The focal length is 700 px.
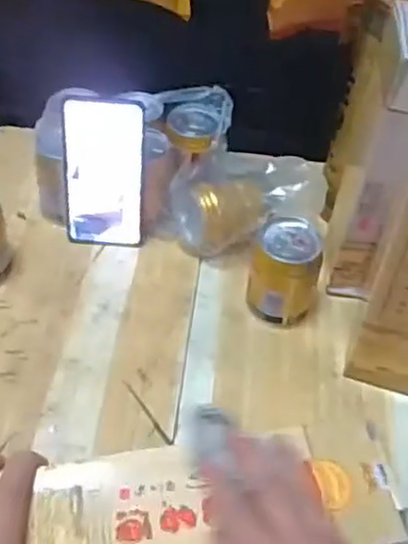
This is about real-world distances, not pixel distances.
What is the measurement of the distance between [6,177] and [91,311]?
0.718 ft

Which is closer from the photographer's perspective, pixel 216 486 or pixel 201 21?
pixel 216 486

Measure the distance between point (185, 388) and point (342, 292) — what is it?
0.193 m

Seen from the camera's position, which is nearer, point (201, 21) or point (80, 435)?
point (80, 435)

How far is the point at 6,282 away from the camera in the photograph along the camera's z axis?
69.9cm

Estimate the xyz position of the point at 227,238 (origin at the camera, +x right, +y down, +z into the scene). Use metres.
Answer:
(0.024, -0.034, 0.689)

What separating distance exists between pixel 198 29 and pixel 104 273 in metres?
0.395

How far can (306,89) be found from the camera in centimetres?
98.3

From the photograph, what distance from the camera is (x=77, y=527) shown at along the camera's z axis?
1.496 ft

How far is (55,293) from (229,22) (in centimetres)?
46.5

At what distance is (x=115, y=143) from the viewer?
661mm

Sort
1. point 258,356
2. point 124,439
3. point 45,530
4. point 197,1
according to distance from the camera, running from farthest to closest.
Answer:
1. point 197,1
2. point 258,356
3. point 124,439
4. point 45,530

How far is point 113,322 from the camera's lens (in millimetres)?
670

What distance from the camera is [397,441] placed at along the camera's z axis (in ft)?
1.983

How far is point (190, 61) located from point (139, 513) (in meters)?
0.649

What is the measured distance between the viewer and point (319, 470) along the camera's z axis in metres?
0.488

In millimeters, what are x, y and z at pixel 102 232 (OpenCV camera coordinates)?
(-105, -43, 726)

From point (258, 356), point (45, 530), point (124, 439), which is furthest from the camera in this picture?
point (258, 356)

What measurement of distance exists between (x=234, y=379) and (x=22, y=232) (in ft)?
0.912

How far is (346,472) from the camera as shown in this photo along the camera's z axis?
0.487m

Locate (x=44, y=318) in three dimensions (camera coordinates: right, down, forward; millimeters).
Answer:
(-148, 41, 673)

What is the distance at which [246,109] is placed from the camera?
0.990 m
